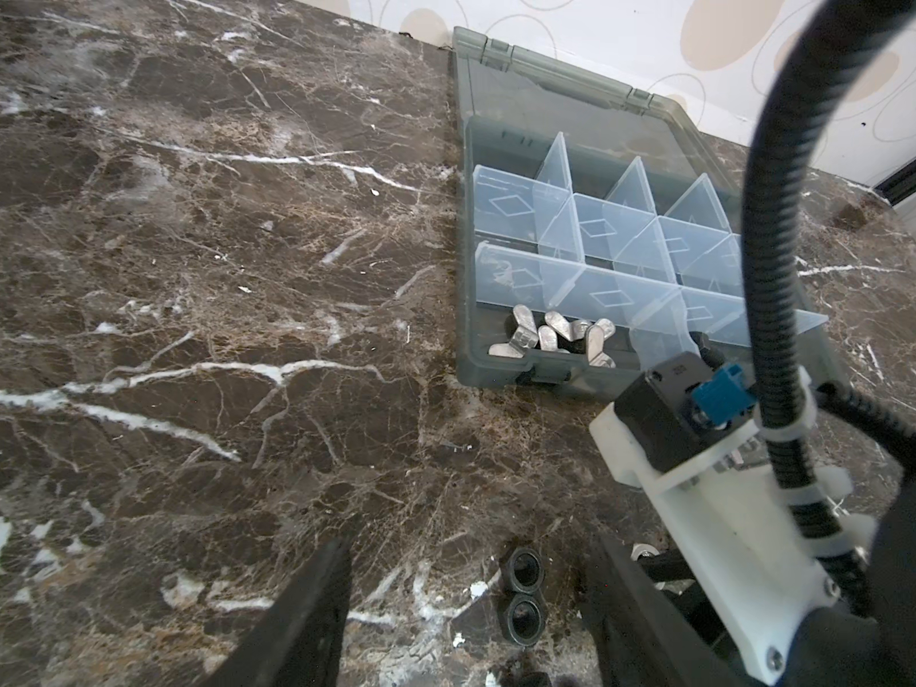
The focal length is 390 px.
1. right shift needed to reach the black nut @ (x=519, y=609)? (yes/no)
Yes.
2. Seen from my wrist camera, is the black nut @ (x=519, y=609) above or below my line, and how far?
12.0 centimetres down.
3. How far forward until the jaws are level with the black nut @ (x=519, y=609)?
5.9 centimetres.
